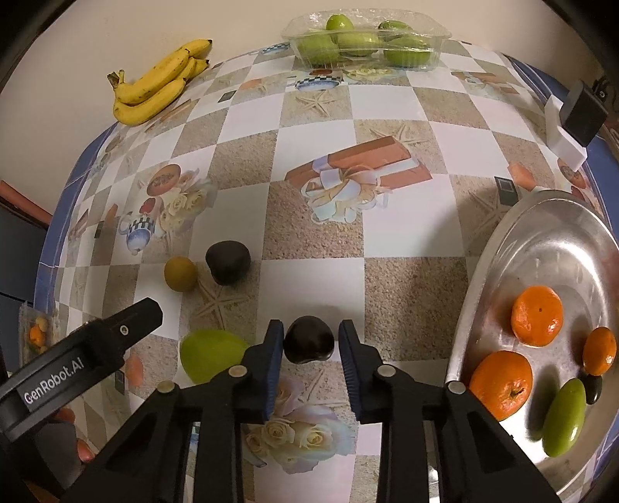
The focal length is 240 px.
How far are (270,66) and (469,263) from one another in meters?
0.33

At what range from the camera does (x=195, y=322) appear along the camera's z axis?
155 millimetres

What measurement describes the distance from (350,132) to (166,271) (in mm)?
177

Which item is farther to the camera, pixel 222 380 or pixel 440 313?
pixel 440 313

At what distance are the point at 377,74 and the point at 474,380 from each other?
28.4cm

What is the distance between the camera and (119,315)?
0.294 ft

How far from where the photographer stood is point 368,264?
13.9 centimetres

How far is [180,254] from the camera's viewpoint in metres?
0.17

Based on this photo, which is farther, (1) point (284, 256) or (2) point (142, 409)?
(1) point (284, 256)

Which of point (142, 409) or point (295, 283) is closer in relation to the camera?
point (142, 409)

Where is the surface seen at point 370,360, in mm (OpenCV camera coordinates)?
(25, 37, 87)

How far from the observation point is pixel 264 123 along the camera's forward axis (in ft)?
0.64

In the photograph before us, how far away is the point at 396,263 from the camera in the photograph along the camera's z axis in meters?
0.14

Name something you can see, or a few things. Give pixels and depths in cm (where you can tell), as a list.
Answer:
- shiny round metal tray (549, 248)
- patterned checked tablecloth (317, 279): 14.4 cm
- mandarins (537, 315)

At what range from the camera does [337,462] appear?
108 millimetres

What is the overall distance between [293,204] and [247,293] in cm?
6.8

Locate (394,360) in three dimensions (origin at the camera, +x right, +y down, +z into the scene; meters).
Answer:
(0.049, 0.054, 0.121)

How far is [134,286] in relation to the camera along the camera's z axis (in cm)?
18.0
